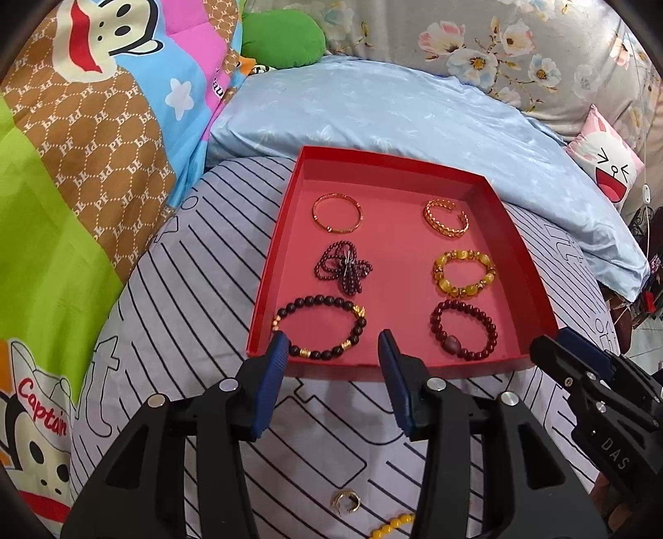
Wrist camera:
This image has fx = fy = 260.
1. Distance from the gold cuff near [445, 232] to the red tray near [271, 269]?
19.7cm
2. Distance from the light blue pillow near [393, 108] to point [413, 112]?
4.2cm
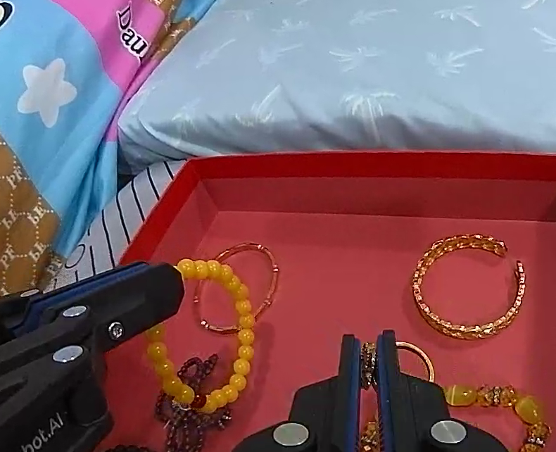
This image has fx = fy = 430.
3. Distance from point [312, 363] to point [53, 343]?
14.2cm
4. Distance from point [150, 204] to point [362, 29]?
24.1cm
